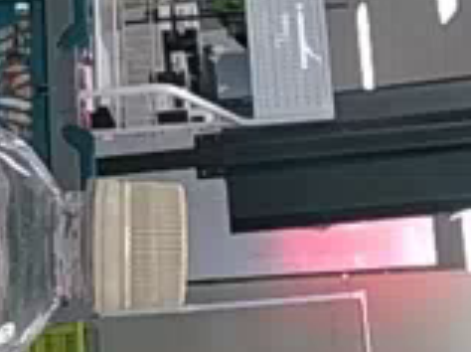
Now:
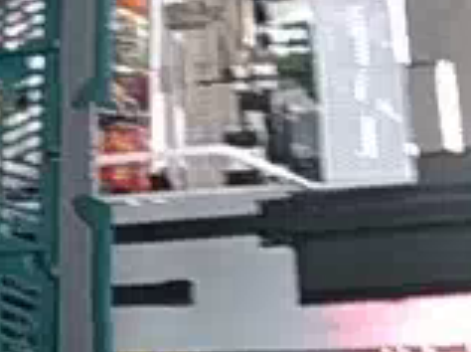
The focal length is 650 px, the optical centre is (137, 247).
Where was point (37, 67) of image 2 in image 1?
[23, 13]
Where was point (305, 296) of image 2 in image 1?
[237, 225]
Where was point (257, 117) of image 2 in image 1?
[182, 58]
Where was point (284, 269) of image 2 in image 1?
[219, 200]
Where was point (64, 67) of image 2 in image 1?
[48, 13]
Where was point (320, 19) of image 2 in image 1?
out of view
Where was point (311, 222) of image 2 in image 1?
[243, 155]
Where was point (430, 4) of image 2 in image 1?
out of view
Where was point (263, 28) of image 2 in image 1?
out of view
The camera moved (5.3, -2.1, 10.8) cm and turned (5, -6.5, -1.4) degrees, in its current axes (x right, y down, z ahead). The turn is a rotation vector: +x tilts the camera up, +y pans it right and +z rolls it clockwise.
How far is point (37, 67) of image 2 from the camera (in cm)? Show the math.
In image 1: (23, 13)
Lens distortion: small
With the camera's turn undone = (23, 13) rotated by (-5, 6.5, 1.4) degrees = (105, 76)
Parallax in x = 105 - 37 = 68 px
Pixels from centre = 105 - 137 = -32 px
Depth = (focal length × move right - pixels from centre × move ahead) / parallax = (650 × 5.3 - (-32) × 10.8) / 68 = (3445 - (-345.6)) / 68 = 3790.6 / 68 = 55.7 cm
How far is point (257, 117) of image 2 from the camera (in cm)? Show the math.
In image 1: (182, 58)
Lens distortion: small
With the camera's turn undone = (182, 58) rotated by (-5, 6.5, 1.4) degrees = (259, 118)
Parallax in x = 259 - 257 = 2 px, too small to triangulate
Estimated depth ≈ 899.3 cm
